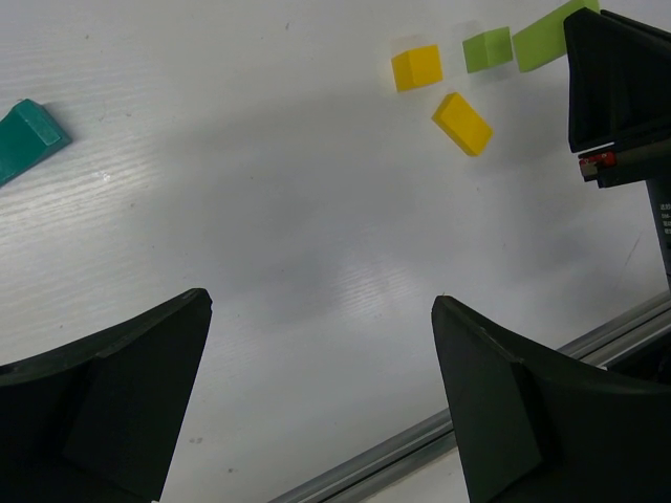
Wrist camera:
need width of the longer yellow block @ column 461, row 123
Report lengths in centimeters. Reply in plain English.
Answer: A grasp on the longer yellow block @ column 461, row 123 requires a jaw opening of about 3.0 cm.
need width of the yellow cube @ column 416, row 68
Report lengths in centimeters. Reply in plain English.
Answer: A grasp on the yellow cube @ column 416, row 68 requires a jaw opening of about 3.5 cm.
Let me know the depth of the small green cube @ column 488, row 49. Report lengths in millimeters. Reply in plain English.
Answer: The small green cube @ column 488, row 49 lies at roughly 310 mm from the camera.
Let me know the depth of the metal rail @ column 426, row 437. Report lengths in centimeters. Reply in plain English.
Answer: In camera coordinates, the metal rail @ column 426, row 437 has a depth of 39.2 cm.
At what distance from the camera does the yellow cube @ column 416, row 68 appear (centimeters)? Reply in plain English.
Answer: The z-distance from the camera to the yellow cube @ column 416, row 68 is 29.1 cm.
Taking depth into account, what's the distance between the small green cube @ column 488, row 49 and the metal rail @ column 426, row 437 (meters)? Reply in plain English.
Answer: A straight line from the small green cube @ column 488, row 49 to the metal rail @ column 426, row 437 would be 0.342 m long.
